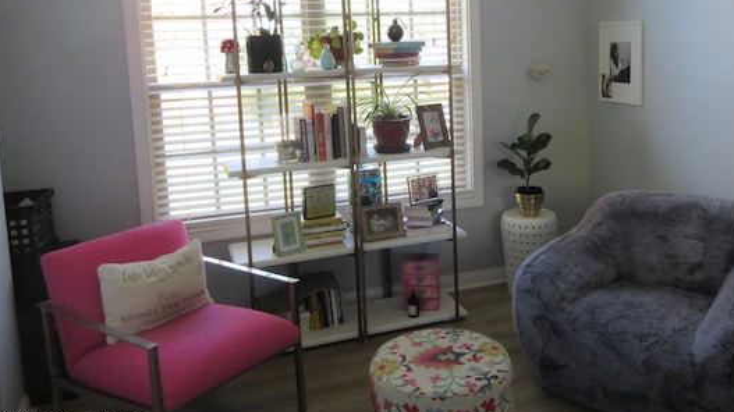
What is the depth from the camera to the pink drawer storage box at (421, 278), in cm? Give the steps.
Opposite edges: (422, 253), (422, 311)
Real span parallel to the image plane ≈ 32.4 cm
Apparent span = 311 - 253 = 58 px
Focal length ≈ 640 px
Depth = focal length × real span / apparent span = 640 × 32.4 / 58 = 357.5 cm
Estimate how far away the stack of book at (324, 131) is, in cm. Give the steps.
Opposite edges: (309, 102), (309, 161)
Real span parallel to the image plane ≈ 30.1 cm
Apparent span = 161 - 102 = 59 px
Depth = focal length × real span / apparent span = 640 × 30.1 / 59 = 326.5 cm
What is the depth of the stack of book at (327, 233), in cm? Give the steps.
Opposite edges: (302, 235), (347, 227)
Real span parallel to the image plane ≈ 23.8 cm
Apparent span = √((347 - 302)² + (235 - 227)²) = 46 px
Depth = focal length × real span / apparent span = 640 × 23.8 / 46 = 331.1 cm
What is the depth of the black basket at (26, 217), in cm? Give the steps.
Opposite edges: (29, 189), (29, 253)
Real span parallel to the image plane ≈ 28.5 cm
Apparent span = 253 - 189 = 64 px
Depth = focal length × real span / apparent span = 640 × 28.5 / 64 = 285.0 cm
